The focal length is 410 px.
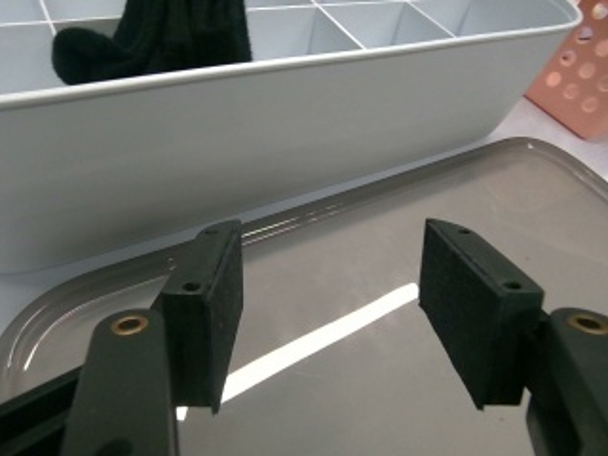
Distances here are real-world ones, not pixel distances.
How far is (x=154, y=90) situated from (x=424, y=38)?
7.09 inches

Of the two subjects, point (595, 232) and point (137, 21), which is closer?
point (137, 21)

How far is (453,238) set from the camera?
90 millimetres

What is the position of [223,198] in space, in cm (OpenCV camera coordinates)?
(-3.3, -1.2, 16.5)

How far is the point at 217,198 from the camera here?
0.163 m

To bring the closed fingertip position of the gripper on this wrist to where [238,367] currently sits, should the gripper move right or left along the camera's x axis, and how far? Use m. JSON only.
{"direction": "left", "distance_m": 0.029}

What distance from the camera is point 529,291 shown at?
69 millimetres

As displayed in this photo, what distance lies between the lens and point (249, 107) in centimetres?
13.2

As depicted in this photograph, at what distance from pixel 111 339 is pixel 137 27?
0.113m

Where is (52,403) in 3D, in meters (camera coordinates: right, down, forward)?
(-0.038, 0.027, 0.061)

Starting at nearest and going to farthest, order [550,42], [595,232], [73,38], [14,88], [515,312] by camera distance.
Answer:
1. [515,312]
2. [73,38]
3. [14,88]
4. [550,42]
5. [595,232]

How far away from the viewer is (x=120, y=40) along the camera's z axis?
13.8 cm

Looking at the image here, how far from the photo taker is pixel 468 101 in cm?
20.5

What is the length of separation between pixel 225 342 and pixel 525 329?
2.17 inches

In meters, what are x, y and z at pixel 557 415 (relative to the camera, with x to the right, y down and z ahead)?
(0.037, 0.028, 0.062)

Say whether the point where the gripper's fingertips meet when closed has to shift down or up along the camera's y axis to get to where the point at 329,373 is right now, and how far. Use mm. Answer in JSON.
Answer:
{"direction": "down", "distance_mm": 44}

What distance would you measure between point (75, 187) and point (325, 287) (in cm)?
9.8

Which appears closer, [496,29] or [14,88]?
[14,88]

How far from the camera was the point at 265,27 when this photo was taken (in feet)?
0.660

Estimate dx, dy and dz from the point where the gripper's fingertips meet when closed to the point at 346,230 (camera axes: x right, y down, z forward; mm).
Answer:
(14, -6, 78)

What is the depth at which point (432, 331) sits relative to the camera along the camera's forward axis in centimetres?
16.7

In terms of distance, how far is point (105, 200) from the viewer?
133 mm

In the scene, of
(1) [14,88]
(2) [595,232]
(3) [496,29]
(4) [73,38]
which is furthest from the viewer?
(3) [496,29]

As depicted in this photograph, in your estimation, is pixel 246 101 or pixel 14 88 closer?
pixel 246 101

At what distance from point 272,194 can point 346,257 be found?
43 millimetres

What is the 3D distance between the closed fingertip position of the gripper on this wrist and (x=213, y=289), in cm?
4.6

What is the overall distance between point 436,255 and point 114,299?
114 millimetres
